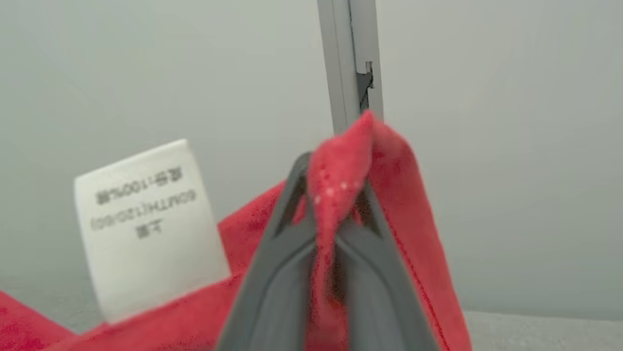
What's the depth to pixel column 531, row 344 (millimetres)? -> ~334 millimetres
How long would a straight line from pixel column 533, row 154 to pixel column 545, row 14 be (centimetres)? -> ~16.5 centimetres
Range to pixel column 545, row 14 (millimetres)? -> ~471 millimetres
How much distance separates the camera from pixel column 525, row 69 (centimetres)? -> ~50.3 centimetres
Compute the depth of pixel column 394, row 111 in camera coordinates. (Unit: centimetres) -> ~57.2 centimetres
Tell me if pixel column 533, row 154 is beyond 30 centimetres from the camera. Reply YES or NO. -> YES
